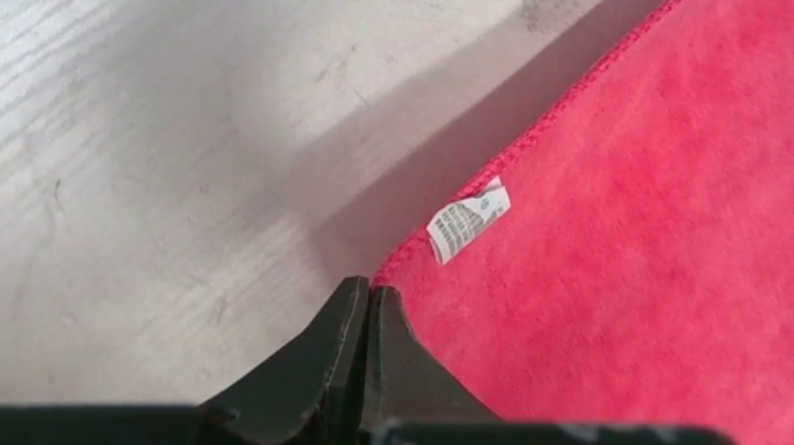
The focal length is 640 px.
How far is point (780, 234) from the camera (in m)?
0.246
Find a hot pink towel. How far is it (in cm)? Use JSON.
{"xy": [696, 258], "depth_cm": 23.8}
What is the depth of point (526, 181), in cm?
20.0
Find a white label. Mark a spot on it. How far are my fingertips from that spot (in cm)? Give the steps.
Where the fingertips would meet: pixel (369, 298), depth ~ 14.9 cm
White label: pixel (463, 218), depth ~ 16.0 cm
Ahead = object depth - fingertip depth = 16.0 - 14.9 = 1.1 cm
Right of the fingertips ~ 2.3 cm
Down from the fingertips ~ -1.9 cm
Straight-line distance = sqrt(ahead**2 + right**2 + down**2) = sqrt(1.1**2 + 2.3**2 + (-1.9)**2) = 3.2 cm
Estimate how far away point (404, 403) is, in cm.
7.9
